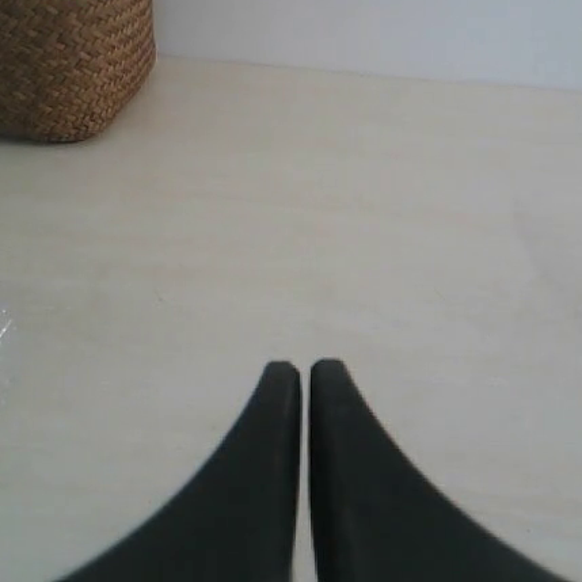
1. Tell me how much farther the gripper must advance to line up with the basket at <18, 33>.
About 39.7 centimeters along the axis.
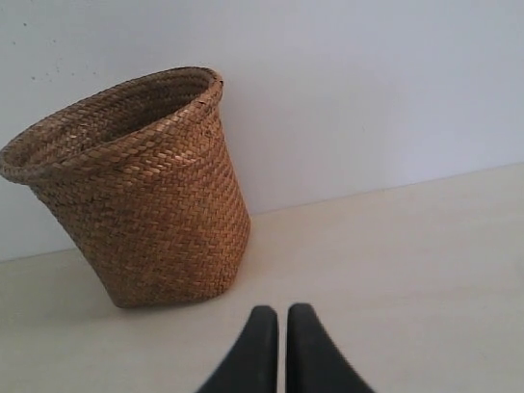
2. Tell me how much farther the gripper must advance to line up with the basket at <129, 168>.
About 36.0 centimeters along the axis.
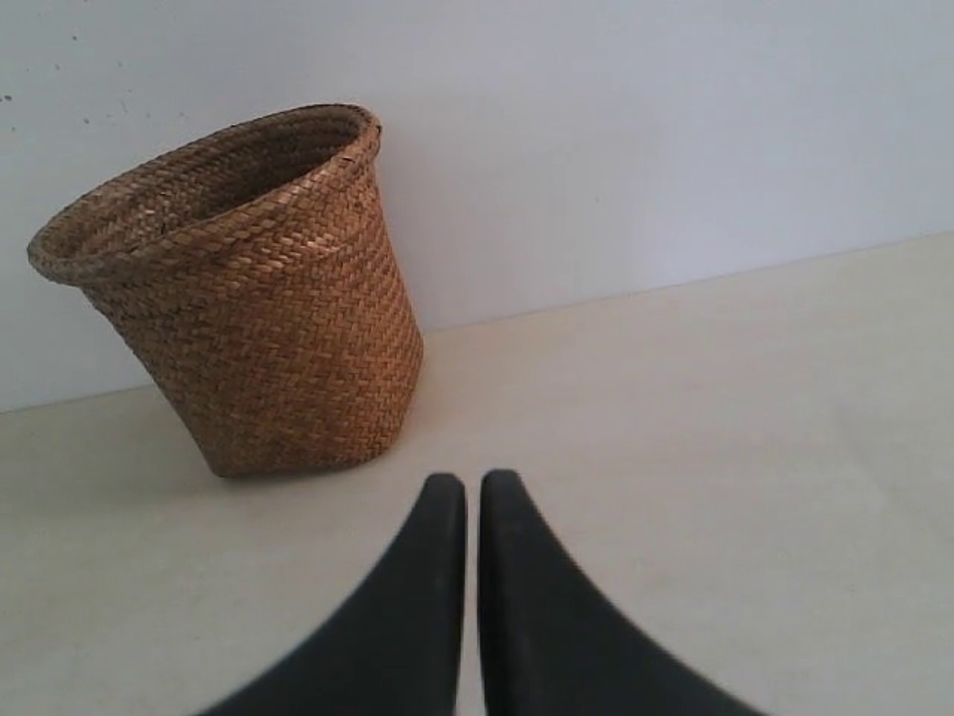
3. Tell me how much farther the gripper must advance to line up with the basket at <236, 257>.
About 35.8 centimeters along the axis.
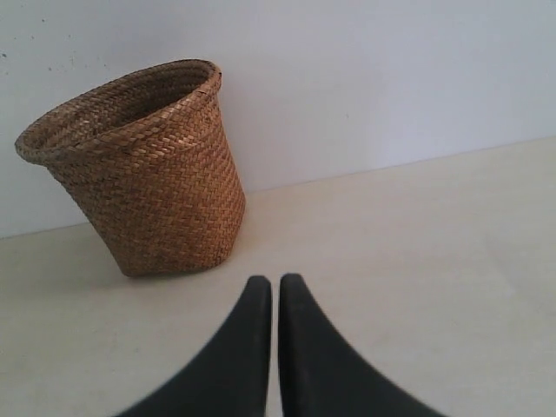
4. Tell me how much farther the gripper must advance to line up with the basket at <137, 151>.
About 36.0 centimeters along the axis.
